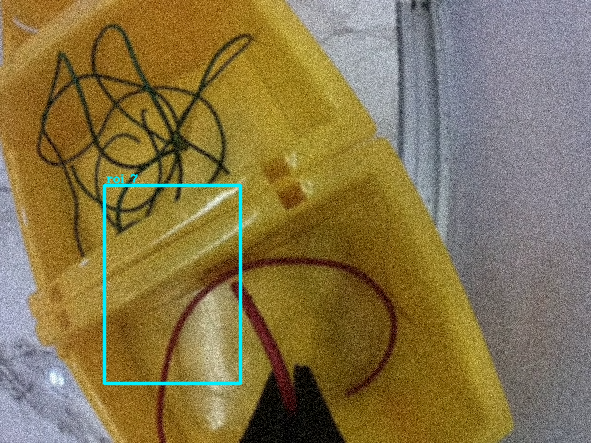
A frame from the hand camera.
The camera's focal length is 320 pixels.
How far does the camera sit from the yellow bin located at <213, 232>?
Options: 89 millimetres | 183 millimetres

89 millimetres

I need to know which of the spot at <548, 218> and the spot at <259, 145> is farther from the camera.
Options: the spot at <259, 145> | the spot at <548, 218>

the spot at <259, 145>

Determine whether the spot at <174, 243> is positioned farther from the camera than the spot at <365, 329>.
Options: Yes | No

No

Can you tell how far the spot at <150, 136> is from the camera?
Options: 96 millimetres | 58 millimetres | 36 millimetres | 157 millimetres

157 millimetres

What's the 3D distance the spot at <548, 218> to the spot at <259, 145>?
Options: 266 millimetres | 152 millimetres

152 millimetres

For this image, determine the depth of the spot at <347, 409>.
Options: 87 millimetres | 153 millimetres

153 millimetres

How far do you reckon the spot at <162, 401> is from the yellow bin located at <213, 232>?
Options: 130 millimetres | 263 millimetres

130 millimetres

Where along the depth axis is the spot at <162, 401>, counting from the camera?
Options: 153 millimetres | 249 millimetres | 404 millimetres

153 millimetres

